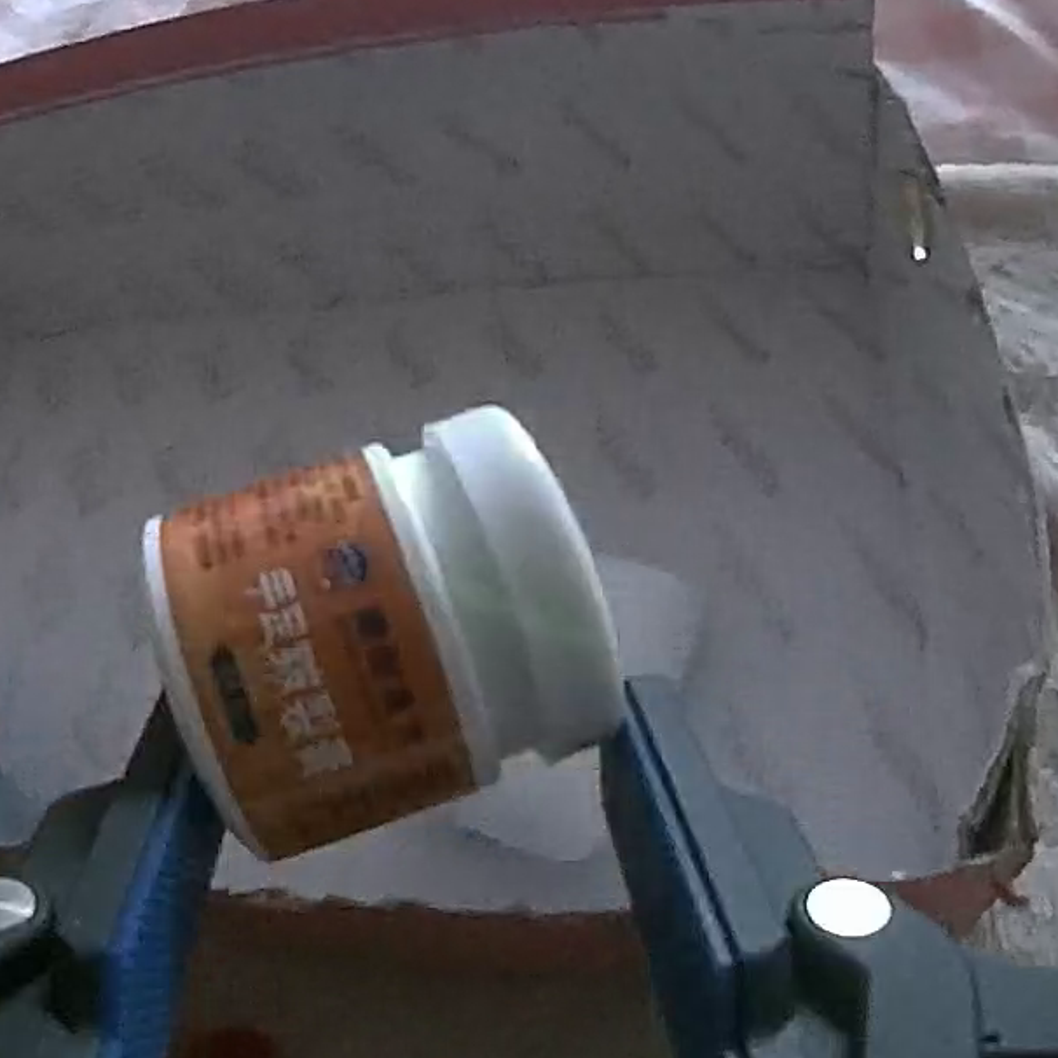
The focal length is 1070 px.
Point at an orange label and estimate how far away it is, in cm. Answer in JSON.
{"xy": [322, 687], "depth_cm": 9.4}
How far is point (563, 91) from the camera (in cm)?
21.7
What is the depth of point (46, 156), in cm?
25.4
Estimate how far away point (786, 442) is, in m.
0.213
